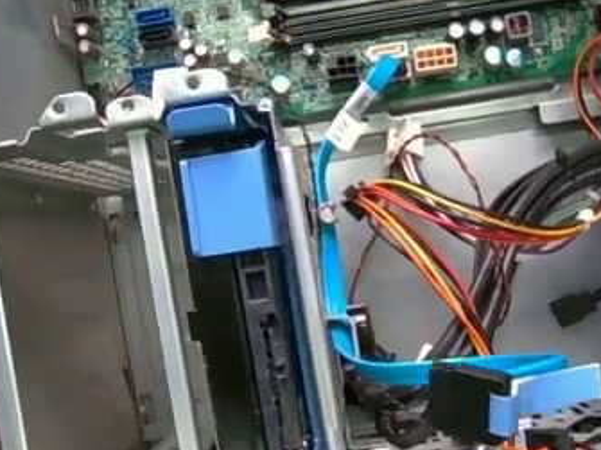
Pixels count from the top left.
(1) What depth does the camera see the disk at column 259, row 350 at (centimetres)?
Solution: Roughly 19.2 cm from the viewpoint.
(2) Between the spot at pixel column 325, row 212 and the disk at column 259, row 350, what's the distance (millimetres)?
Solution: Somewhere around 87 mm.
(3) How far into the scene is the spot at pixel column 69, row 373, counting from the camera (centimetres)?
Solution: I'd estimate 26.9 cm.
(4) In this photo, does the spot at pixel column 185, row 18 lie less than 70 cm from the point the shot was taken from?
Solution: yep
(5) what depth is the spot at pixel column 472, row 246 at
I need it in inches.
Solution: I'd estimate 11.9 in.
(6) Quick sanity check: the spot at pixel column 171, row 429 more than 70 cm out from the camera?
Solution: nope
